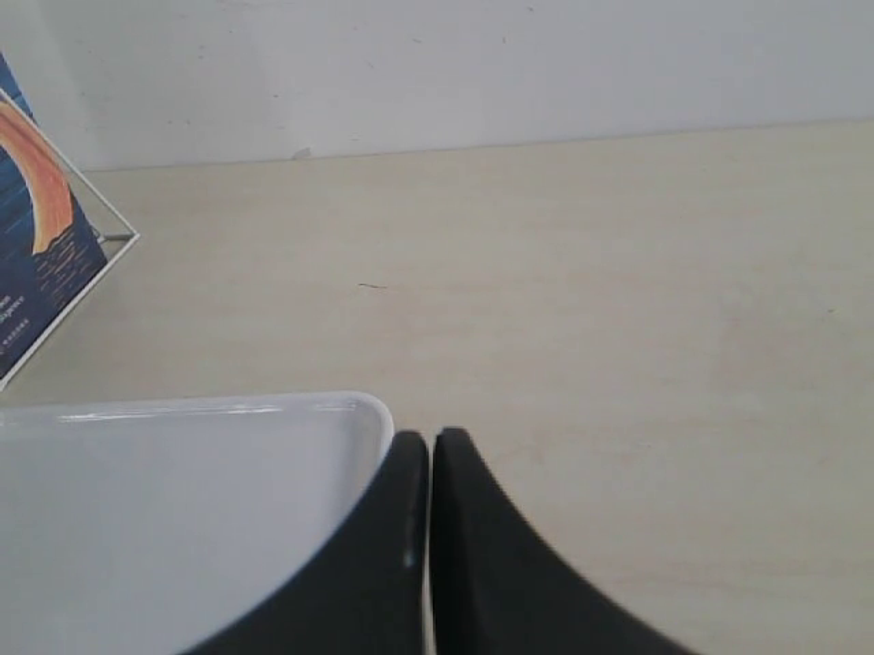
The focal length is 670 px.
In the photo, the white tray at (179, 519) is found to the left of the gripper.
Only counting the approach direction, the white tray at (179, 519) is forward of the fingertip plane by 17 centimeters.
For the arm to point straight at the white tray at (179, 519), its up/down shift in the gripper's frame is 14 centimeters down.
